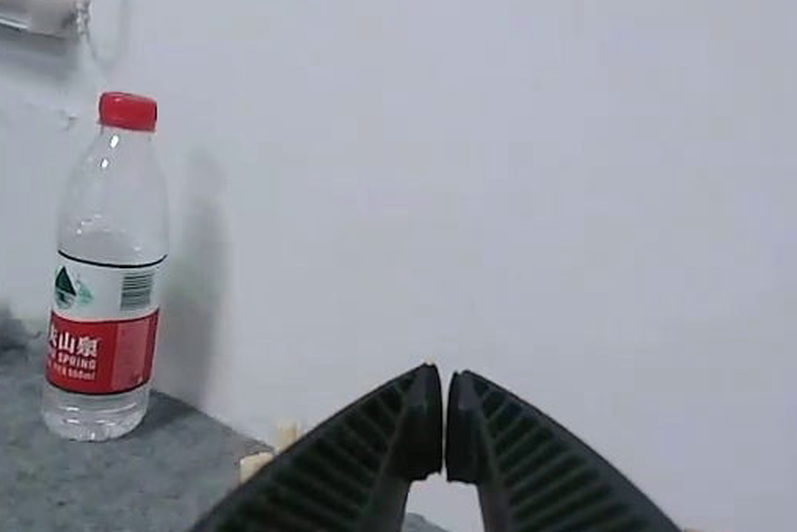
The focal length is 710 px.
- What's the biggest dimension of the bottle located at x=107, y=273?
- 0.223 metres
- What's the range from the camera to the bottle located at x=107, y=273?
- 0.446 metres
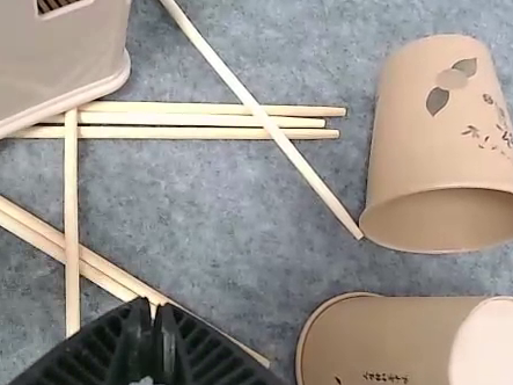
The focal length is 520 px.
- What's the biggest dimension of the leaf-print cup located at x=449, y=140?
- 0.104 metres
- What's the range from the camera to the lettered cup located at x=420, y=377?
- 0.171 metres
